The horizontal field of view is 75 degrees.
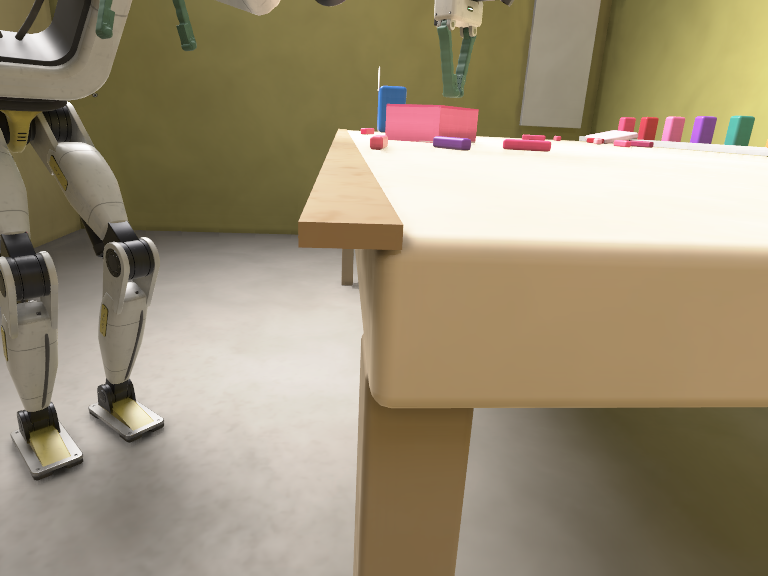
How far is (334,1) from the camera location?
1.063 m

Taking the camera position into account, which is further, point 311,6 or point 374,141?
point 311,6

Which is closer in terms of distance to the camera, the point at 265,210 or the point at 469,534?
the point at 469,534

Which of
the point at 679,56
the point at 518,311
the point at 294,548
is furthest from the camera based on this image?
the point at 679,56

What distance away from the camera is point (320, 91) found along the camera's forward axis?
347.8 centimetres

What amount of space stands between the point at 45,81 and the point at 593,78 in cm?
349.9

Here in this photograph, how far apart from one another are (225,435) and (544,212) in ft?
4.219

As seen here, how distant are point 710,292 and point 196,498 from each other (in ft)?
3.865

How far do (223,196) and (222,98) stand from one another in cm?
66.6

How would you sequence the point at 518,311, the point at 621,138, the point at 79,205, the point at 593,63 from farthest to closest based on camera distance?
the point at 593,63 → the point at 621,138 → the point at 79,205 → the point at 518,311

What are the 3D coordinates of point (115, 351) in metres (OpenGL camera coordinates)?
(-0.679, -0.160, -1.275)

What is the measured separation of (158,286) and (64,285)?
1.440 feet

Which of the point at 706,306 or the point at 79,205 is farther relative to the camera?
the point at 79,205

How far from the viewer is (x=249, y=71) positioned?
3.404 meters

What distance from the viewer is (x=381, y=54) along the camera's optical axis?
3.436m

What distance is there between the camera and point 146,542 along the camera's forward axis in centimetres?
101.4

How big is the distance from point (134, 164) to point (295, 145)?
112.9 cm

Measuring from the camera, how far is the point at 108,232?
117.5 centimetres

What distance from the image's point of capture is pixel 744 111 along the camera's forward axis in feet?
7.531

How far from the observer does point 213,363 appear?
5.765 feet

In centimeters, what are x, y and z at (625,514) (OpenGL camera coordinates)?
(55.0, -51.6, -115.0)

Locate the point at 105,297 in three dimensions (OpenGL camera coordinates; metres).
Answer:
(-0.669, -0.023, -1.212)

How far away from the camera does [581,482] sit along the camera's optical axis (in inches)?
49.13
